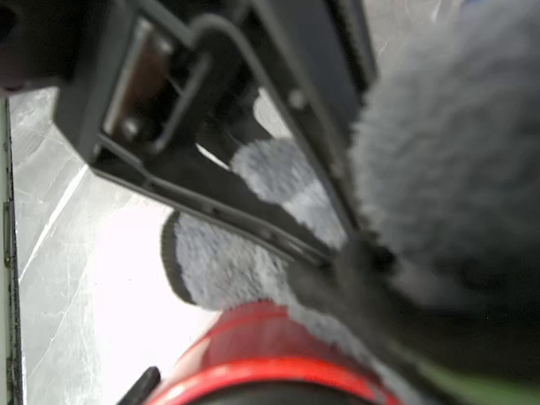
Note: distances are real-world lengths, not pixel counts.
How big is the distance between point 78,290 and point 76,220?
2.27 inches

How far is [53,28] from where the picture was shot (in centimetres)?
6.1

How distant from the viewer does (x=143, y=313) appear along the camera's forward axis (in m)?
0.264

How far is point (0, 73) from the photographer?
0.060 m

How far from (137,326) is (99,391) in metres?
0.051

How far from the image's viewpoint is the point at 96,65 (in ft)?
0.223

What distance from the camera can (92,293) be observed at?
0.269 meters

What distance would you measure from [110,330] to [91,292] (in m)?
0.034

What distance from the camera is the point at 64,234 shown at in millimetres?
282

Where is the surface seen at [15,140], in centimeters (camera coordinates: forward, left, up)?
(30.5, 24.1, 5.5)

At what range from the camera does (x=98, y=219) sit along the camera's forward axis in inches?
11.21

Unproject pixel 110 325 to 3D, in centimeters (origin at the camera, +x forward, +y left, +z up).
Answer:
(26.2, 12.8, -9.2)

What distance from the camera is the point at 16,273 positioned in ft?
0.899

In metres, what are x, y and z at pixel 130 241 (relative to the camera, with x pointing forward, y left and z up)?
(0.279, 0.120, -0.031)

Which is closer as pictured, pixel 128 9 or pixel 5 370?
pixel 128 9

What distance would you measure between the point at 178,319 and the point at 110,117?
0.720 ft

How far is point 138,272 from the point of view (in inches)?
10.71

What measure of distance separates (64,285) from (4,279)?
5.2 cm

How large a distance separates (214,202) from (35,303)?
269 mm
